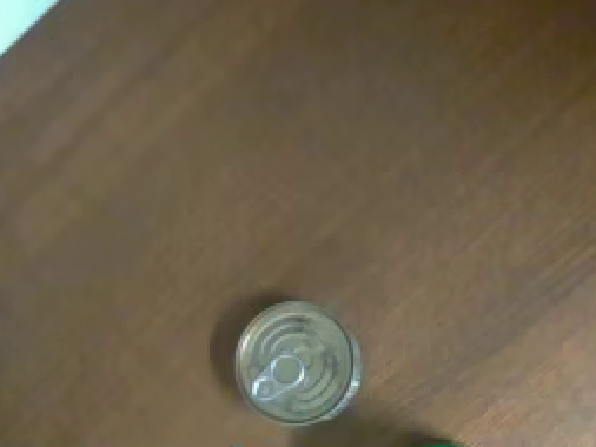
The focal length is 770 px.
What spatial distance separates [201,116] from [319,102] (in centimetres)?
8.6

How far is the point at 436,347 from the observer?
481mm

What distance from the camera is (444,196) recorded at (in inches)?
19.89

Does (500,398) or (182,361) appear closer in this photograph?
(500,398)

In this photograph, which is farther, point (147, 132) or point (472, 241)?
point (147, 132)

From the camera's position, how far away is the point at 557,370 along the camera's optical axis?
18.18 inches

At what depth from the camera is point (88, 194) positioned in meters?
0.56

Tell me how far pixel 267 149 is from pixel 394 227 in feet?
0.35

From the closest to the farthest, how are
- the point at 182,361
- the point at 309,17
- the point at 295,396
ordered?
the point at 295,396, the point at 182,361, the point at 309,17

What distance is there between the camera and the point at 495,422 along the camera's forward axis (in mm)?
461

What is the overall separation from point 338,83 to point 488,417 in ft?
0.81

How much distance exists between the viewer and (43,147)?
22.83 inches

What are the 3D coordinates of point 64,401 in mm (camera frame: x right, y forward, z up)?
(-163, 523, -124)

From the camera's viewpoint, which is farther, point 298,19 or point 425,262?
point 298,19

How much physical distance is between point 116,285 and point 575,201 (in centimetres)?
31.3

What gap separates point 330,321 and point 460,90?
0.18 meters

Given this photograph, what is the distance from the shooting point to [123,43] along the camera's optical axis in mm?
588

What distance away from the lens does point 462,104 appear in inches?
20.45

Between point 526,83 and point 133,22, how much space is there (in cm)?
29.2

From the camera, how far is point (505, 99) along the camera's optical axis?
0.51 meters

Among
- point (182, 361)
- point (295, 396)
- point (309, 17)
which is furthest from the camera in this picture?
point (309, 17)

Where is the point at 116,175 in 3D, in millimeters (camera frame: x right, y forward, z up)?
(-132, 561, 34)

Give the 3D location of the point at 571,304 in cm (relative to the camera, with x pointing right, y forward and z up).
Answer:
(16.9, 47.0, -5.1)
